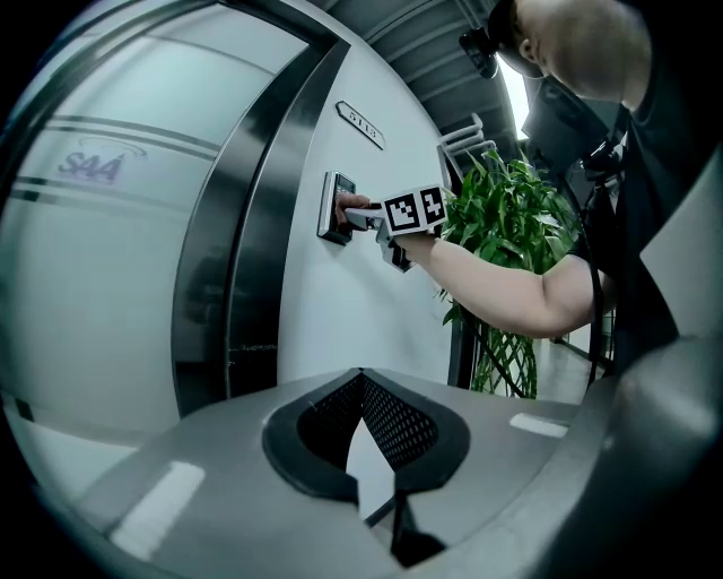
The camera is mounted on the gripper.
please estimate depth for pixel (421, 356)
69.3 cm
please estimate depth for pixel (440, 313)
86.4 cm
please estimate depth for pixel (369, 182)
52.1 cm
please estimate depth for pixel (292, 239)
33.4 cm
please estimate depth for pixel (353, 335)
43.1 cm
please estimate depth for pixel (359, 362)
43.9 cm
